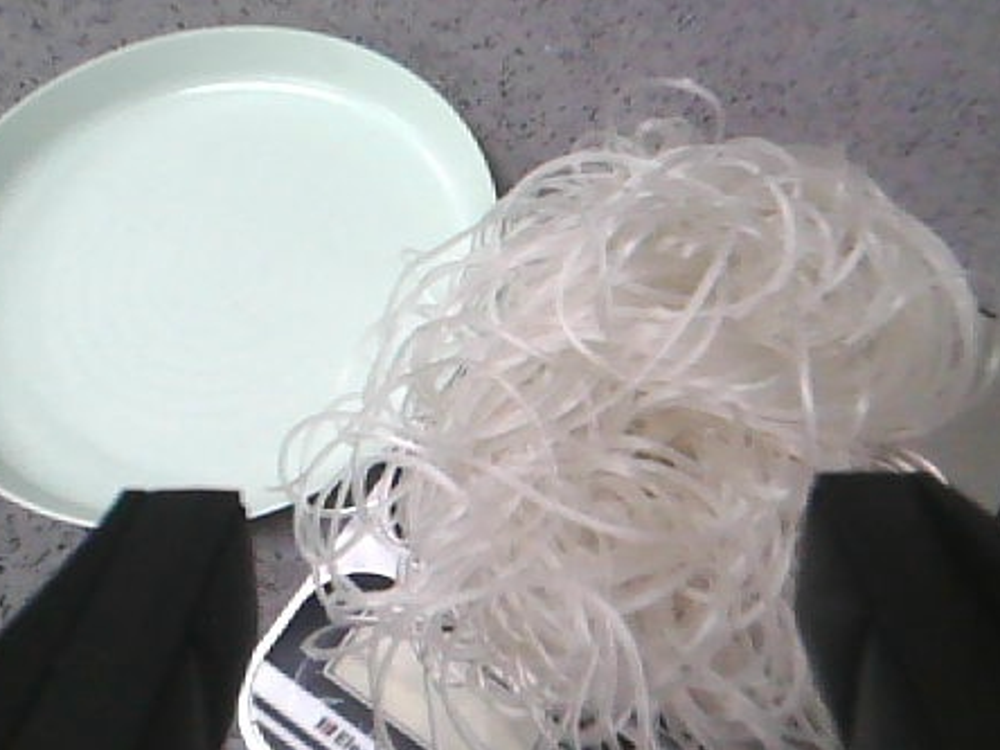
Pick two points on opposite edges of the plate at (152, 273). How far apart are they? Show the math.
Actual size ≈ 18.4 cm
Edge pixels: (8, 496), (325, 36)
Size in pixels = √((325 - 8)² + (496 - 36)²) = 559 px
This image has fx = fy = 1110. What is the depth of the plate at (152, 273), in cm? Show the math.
Depth = focal length · actual size / size in pixels = 1110 · 18.4 / 559 = 36.5 cm
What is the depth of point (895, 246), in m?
0.26
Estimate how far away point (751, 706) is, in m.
0.25
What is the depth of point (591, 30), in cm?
41.9
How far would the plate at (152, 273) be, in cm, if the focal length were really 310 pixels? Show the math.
Depth = focal length · actual size / size in pixels = 310 · 18.4 / 559 = 10.2 cm
